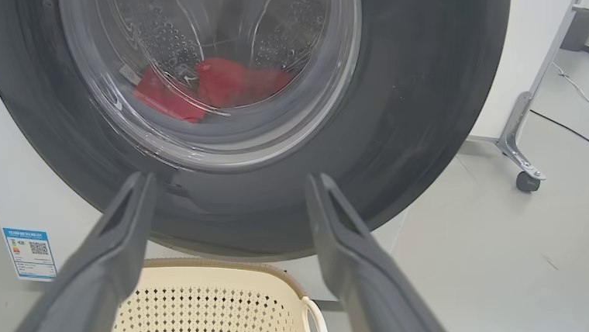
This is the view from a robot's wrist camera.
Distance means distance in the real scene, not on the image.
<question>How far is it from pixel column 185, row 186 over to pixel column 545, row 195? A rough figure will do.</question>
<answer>Close to 104 centimetres.</answer>
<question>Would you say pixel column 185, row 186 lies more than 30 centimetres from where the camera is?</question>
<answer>Yes</answer>
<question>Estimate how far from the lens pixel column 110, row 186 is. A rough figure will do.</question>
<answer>I'd say 41 centimetres.</answer>
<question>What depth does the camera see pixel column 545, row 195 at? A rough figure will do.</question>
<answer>About 110 centimetres from the camera.</answer>
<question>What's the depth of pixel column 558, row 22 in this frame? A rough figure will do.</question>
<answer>Approximately 103 centimetres.</answer>
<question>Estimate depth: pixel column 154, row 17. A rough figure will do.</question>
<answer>Its depth is about 42 centimetres.</answer>
